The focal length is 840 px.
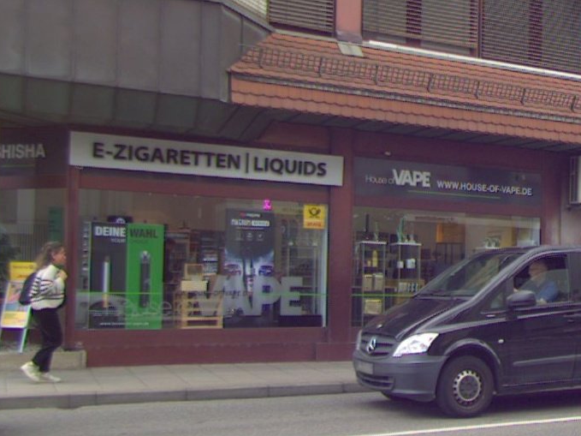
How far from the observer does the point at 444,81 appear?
45.3 ft

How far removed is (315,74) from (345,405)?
210 inches

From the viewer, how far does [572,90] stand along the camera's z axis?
588 inches

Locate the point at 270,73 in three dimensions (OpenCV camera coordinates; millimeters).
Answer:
(-232, -1996, 12624)

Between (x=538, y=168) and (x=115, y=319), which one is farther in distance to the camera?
(x=538, y=168)

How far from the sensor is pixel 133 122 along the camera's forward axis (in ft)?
42.0

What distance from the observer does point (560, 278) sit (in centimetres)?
971

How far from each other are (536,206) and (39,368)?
8.74 metres

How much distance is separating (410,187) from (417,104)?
1652 millimetres

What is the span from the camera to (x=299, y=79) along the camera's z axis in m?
12.7

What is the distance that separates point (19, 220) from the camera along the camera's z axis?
1993 cm

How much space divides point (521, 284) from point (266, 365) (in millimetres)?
4654

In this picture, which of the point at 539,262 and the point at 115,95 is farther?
the point at 115,95

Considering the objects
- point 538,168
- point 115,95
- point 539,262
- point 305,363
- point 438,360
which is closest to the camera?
point 438,360

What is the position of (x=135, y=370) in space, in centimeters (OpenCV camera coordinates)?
(-199, 196, 1186)

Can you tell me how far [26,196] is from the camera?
20078mm

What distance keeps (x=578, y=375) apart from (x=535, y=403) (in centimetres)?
59

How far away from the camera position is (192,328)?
13.3 m

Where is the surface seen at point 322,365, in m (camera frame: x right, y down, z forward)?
(0.47, 2.05, 12.33)

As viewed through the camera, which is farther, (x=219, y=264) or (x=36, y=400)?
(x=219, y=264)

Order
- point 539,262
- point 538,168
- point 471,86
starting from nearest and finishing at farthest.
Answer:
point 539,262, point 471,86, point 538,168

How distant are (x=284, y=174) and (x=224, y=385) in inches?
155

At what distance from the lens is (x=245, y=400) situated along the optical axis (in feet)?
33.0
